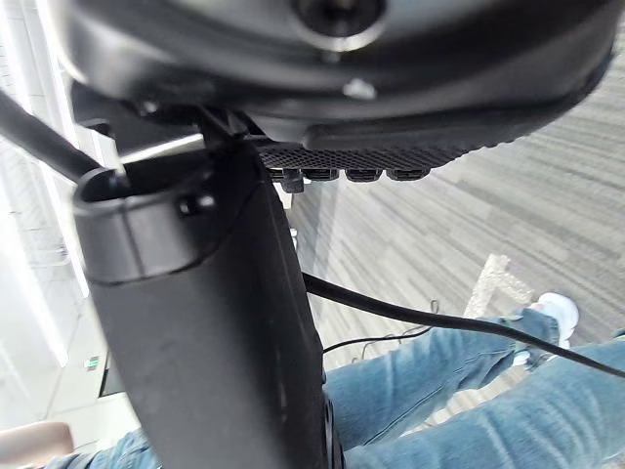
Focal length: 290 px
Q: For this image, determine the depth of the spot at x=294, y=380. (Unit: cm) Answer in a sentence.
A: The distance from the camera to the spot at x=294, y=380 is 7.1 cm.
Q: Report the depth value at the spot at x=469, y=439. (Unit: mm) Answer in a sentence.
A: Relative to the camera, the spot at x=469, y=439 sits at a depth of 307 mm.
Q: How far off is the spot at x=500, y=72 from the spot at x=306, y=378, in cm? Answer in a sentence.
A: The Euclidean distance from the spot at x=306, y=378 to the spot at x=500, y=72 measures 7.8 cm.
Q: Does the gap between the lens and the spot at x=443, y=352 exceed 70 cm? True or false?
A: false
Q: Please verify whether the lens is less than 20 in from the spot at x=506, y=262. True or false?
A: false
